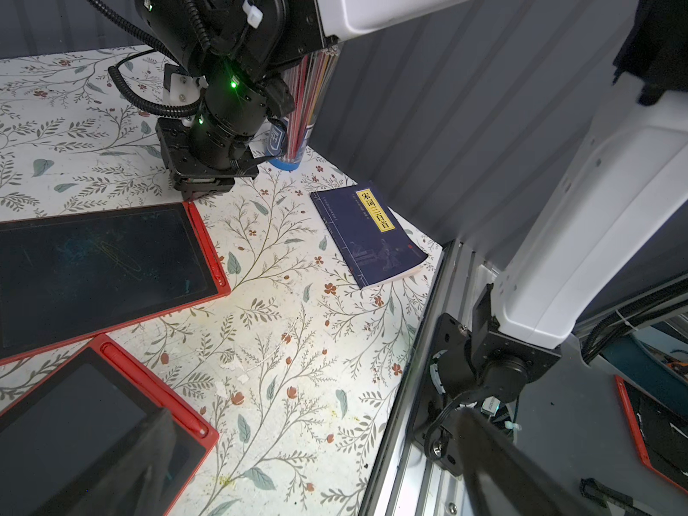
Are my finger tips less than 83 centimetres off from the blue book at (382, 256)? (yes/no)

Yes

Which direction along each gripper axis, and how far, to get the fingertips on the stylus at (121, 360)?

Left by 17.3 centimetres, down by 11.0 centimetres and forward by 13.3 centimetres

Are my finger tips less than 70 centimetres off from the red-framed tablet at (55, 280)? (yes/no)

Yes

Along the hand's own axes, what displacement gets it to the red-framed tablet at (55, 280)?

Left by 25.1 centimetres, down by 5.9 centimetres and forward by 18.1 centimetres

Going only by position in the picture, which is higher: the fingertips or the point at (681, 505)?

The fingertips

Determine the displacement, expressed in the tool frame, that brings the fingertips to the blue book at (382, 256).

Right by 11.2 centimetres, down by 12.1 centimetres and forward by 34.9 centimetres

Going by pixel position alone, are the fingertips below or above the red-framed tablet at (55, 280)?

Below

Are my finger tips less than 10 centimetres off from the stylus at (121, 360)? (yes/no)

No

